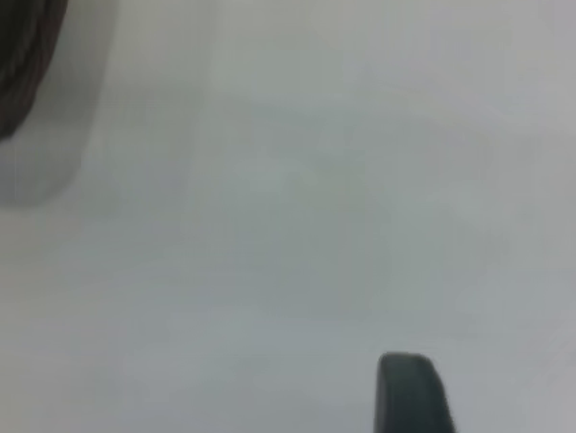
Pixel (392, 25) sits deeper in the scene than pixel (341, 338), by 4 in.
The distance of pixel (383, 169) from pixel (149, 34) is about 7 in.
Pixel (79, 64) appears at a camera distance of 20 in.
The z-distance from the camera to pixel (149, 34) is 20 in.
